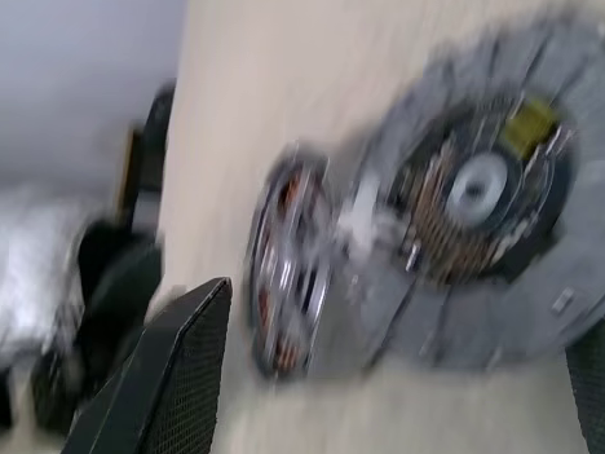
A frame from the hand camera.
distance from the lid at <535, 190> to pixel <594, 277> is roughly 0.02 m
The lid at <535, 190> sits 0.09 m from the camera.
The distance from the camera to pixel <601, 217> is 0.08 m.
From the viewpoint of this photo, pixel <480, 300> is 0.09 m away.
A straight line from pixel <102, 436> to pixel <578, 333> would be 0.07 m long.
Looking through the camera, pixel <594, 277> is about 0.08 m away.
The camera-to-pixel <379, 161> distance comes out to 0.12 m.
